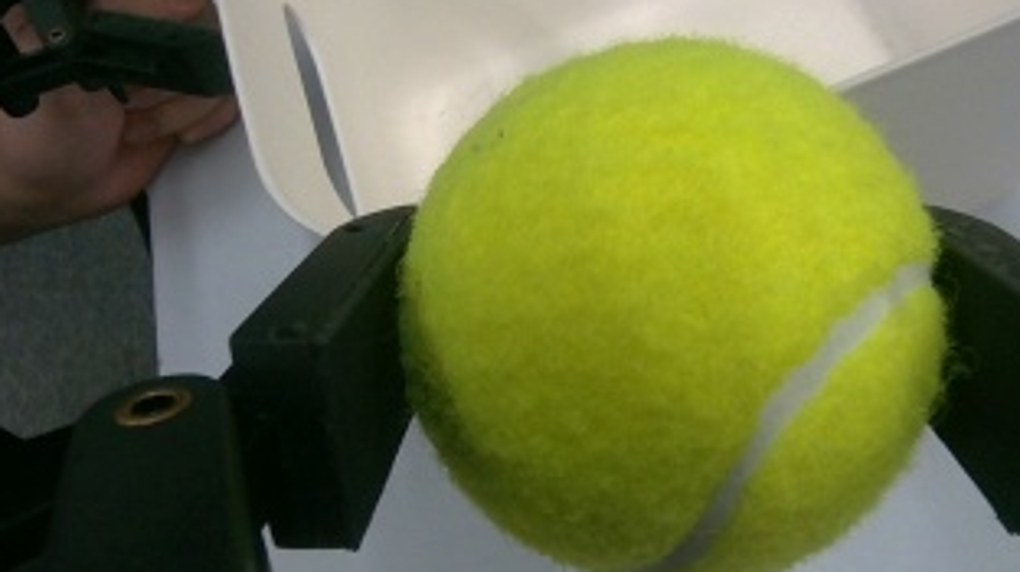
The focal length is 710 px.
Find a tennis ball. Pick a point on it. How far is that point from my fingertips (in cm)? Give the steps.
Where the fingertips would meet: pixel (663, 309), depth ≈ 11.2 cm
Tennis ball: pixel (675, 308), depth ≈ 6.7 cm
Ahead = object depth - fingertip depth = 6.7 - 11.2 = -4.5 cm
Right of the fingertips ≈ -0.2 cm
Down from the fingertips ≈ -0.3 cm
Straight-line distance = √(ahead² + right² + down²) = √((-4.5)² + (-0.2)² + (-0.3)²) = 4.5 cm
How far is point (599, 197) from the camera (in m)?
0.07
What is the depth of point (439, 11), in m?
0.32
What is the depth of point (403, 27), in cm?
31.0
